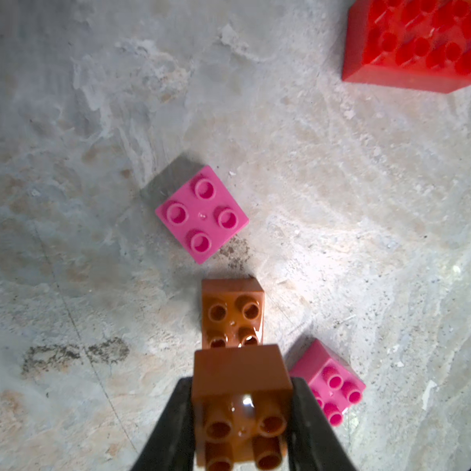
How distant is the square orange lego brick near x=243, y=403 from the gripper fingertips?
0.6 inches
